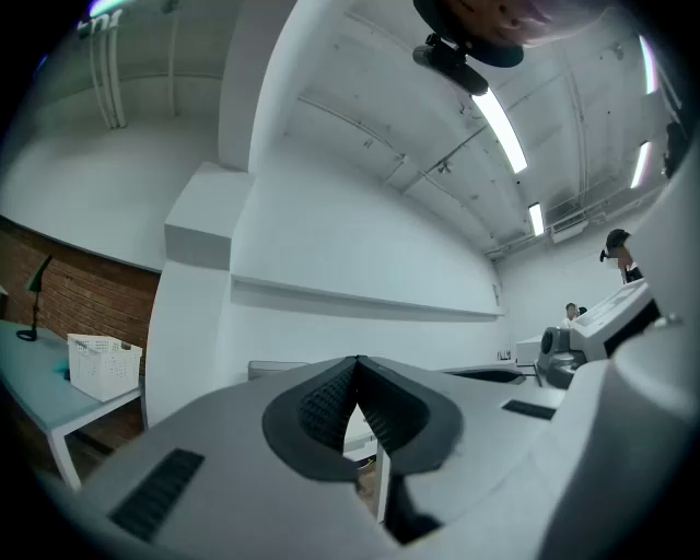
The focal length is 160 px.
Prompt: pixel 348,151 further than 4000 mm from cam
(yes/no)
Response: No.

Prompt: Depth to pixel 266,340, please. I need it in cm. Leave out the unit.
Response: 93.9

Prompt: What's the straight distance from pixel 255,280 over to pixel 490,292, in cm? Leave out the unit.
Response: 414.3

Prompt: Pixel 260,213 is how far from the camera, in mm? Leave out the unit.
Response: 1000

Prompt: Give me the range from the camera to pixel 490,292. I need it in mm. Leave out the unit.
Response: 2955

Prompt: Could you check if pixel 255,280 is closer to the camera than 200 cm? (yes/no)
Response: Yes.

